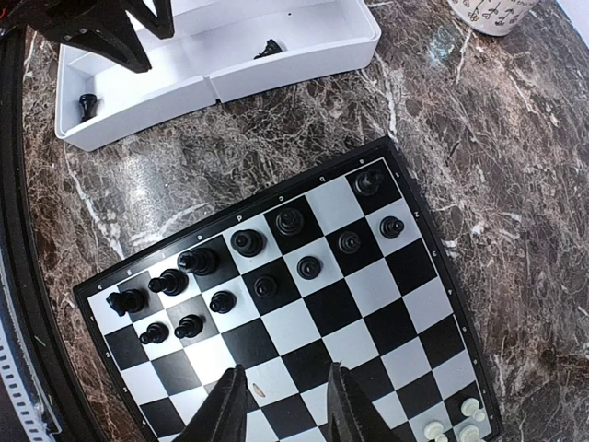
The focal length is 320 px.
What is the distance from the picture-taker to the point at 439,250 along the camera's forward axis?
210 mm

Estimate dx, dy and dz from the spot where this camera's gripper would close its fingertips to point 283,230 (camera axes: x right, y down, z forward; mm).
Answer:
(-2, -46, 115)

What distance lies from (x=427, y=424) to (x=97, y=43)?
0.369m

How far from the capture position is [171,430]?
0.202m

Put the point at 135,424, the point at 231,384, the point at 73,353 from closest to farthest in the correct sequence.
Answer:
the point at 231,384
the point at 135,424
the point at 73,353

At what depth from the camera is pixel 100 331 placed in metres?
0.212

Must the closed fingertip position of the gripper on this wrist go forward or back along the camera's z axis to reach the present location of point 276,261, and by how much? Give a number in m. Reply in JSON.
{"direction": "forward", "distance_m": 0.119}

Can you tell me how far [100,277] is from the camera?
217mm

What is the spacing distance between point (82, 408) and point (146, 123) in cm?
27.0

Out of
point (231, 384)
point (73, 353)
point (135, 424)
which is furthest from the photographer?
point (73, 353)

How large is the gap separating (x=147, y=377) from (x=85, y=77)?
27.3cm

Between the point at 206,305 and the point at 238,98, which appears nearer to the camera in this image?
the point at 206,305

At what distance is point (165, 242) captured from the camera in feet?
0.712

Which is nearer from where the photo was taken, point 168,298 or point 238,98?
point 168,298

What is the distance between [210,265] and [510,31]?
38.9 cm

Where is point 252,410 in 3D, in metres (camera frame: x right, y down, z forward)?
(-0.024, 0.138, 0.202)

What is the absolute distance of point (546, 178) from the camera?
0.229 meters

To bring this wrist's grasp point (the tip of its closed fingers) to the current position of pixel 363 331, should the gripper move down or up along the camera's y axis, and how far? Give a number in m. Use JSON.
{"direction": "down", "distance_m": 0.025}

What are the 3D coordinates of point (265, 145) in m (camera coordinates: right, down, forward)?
(-0.016, -0.059, 0.239)

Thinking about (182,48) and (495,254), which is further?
(182,48)

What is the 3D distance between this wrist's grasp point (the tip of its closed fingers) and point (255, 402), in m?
0.137

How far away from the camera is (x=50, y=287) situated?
0.233 metres

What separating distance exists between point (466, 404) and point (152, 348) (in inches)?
9.79

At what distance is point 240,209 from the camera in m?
0.218

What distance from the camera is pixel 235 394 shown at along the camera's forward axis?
7.8 centimetres

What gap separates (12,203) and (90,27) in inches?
8.96

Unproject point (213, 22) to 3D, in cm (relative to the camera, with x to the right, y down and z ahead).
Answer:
(-6.6, -18.1, 24.3)
